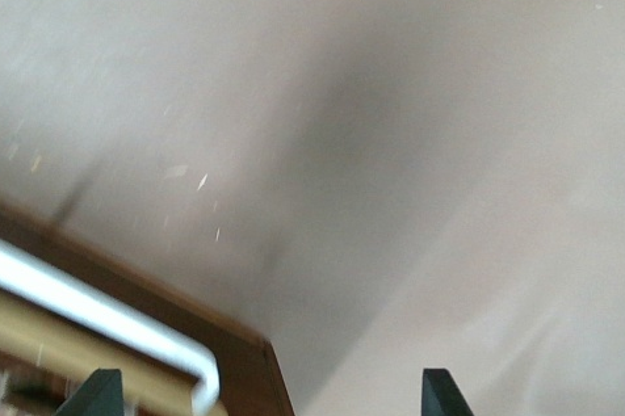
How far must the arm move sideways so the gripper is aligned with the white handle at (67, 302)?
left 11.3 cm
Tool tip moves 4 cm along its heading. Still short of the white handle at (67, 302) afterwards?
yes
